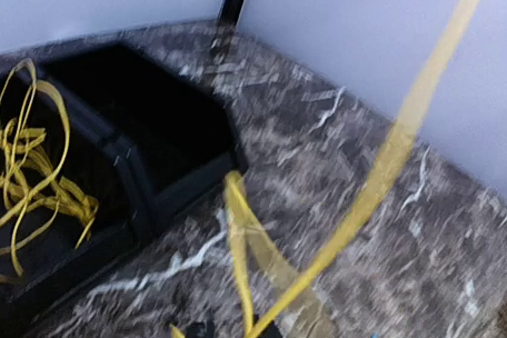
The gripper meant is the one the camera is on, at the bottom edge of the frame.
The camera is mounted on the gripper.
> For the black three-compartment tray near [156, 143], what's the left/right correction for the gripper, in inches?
2.8 left
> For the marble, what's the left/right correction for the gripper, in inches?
8.3 right
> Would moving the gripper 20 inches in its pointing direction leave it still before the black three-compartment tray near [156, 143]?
nope
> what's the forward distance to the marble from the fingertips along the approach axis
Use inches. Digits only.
7.0
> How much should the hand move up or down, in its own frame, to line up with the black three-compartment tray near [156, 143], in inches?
2.9 down
